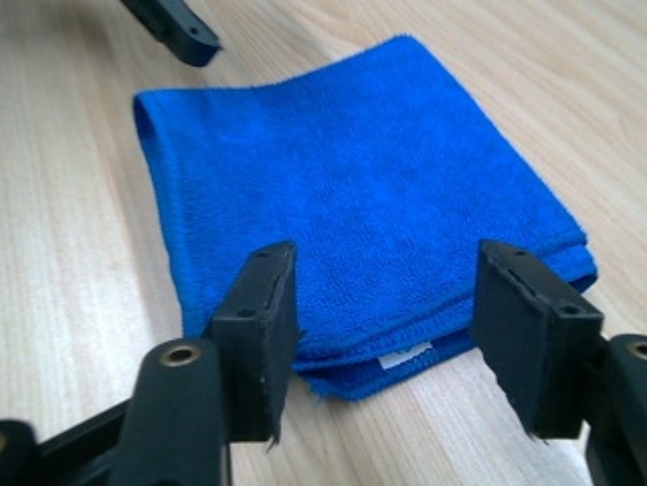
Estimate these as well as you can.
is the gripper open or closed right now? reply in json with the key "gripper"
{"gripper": "open"}
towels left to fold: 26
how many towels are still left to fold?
26 towels left
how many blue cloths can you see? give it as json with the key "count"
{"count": 1}
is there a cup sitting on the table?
no, there's no cup on the table.
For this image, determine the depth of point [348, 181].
That's 20.1 cm.
